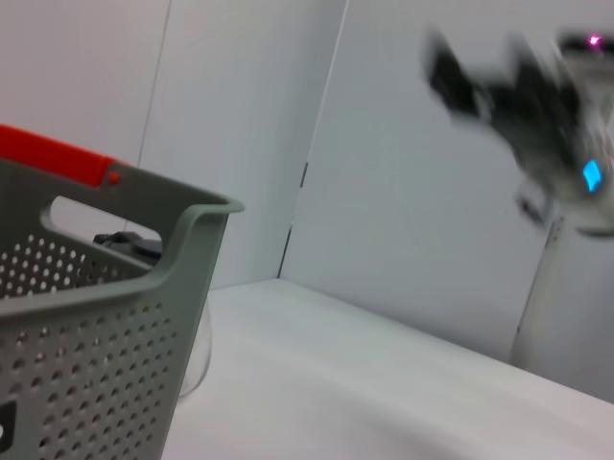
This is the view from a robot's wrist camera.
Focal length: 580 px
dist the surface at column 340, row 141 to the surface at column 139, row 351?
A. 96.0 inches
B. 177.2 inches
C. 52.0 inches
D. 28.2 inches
D
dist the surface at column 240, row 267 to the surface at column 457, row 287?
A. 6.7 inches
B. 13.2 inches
B
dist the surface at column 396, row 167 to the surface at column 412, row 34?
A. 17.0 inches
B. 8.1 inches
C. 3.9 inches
B
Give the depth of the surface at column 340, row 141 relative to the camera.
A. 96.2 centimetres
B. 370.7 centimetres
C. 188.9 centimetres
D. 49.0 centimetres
A
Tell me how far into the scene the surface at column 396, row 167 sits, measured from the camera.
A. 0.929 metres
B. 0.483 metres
A
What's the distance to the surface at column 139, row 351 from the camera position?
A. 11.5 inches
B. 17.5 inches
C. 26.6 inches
A
